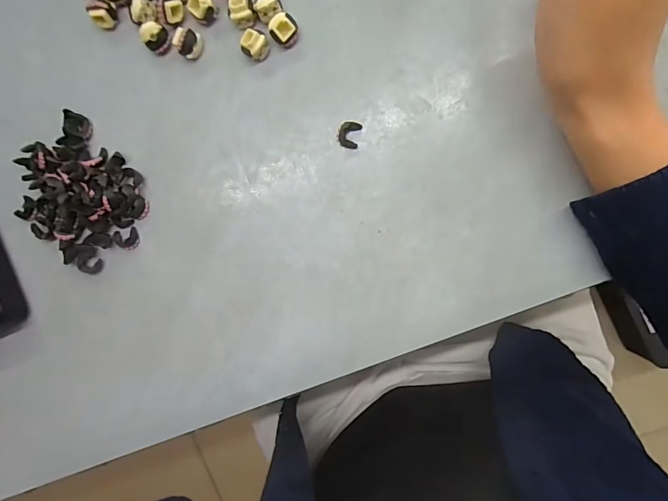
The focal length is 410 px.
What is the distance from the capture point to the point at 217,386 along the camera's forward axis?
27.3cm

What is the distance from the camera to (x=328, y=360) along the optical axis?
263 mm

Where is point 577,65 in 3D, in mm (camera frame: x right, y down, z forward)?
(107, -81, 180)

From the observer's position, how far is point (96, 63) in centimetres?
26.7

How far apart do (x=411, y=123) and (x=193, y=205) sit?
0.148 m

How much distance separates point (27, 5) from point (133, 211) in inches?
5.91

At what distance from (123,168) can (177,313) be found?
0.100m

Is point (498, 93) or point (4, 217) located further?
point (4, 217)

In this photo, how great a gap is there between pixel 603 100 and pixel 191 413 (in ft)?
0.965

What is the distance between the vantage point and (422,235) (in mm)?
254

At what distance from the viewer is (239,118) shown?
26.1 cm

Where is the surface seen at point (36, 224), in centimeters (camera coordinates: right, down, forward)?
(-19.7, -1.7, 27.2)

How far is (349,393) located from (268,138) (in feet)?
0.957

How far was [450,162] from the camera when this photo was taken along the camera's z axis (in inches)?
9.81

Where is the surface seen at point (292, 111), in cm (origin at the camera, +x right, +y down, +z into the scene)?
(-2.6, -8.7, 25.8)

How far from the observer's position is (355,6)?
0.250 m

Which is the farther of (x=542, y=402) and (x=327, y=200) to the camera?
(x=542, y=402)

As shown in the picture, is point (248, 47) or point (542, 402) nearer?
point (248, 47)

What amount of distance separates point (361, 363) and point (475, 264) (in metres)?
0.094

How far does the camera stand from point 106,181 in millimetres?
254

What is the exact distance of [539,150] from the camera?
0.776 ft
